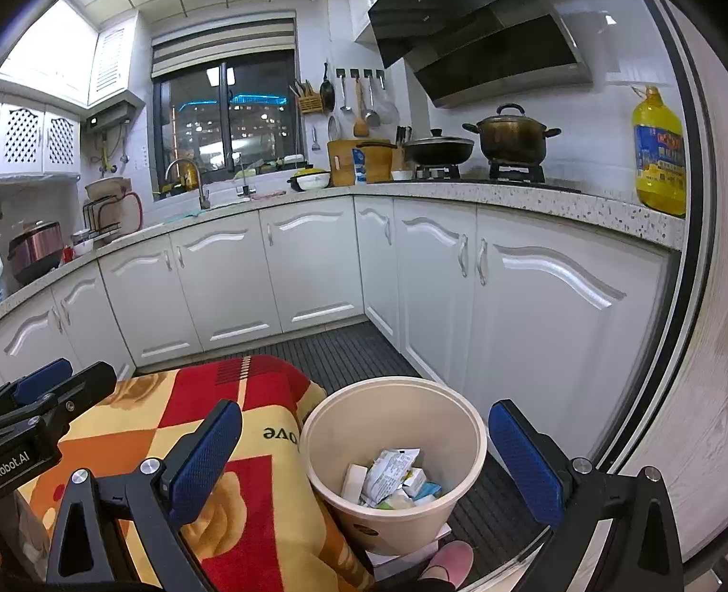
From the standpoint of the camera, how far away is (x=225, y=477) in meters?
0.242

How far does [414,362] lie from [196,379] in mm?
846

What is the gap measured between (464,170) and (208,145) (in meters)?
1.633

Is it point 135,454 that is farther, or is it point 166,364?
point 166,364

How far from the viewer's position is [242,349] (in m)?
1.464

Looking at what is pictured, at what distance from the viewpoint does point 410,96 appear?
142.9 cm

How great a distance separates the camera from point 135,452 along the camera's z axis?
10.14 inches

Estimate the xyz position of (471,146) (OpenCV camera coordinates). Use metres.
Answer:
(0.446, -0.632, 1.067)

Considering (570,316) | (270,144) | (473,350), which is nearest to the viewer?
(570,316)

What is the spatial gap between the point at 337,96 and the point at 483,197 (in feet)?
4.620

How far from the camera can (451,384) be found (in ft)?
2.880

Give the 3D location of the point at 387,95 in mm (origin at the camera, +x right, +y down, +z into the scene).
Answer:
(148, -1252, 1525)

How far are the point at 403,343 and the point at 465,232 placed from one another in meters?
0.628

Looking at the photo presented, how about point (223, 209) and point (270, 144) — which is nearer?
point (223, 209)

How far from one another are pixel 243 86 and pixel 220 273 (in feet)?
4.601

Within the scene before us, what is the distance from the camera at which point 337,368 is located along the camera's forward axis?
1.272m

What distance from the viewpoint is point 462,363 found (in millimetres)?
804

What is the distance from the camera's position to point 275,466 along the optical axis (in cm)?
26.1

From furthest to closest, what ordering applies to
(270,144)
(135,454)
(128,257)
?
(270,144) > (128,257) > (135,454)

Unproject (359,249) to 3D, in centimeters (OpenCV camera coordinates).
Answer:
(-2.3, -23.7, 149.2)

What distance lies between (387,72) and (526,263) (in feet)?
5.477

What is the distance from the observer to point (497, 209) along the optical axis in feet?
1.799

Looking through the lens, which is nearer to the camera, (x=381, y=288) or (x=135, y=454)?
(x=135, y=454)
